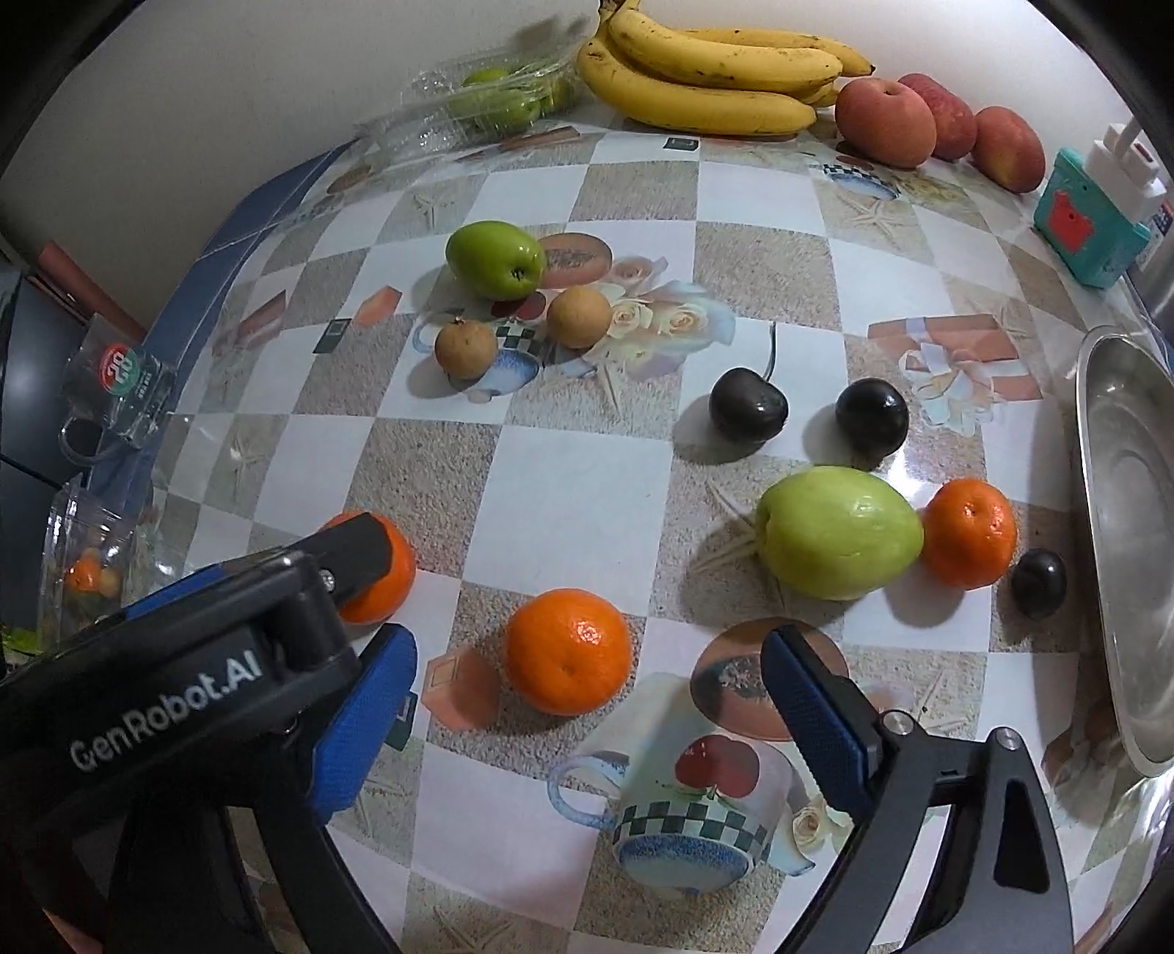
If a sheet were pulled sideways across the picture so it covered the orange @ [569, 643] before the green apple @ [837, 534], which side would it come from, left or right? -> left
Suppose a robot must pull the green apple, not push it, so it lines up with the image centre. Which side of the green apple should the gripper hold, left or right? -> left
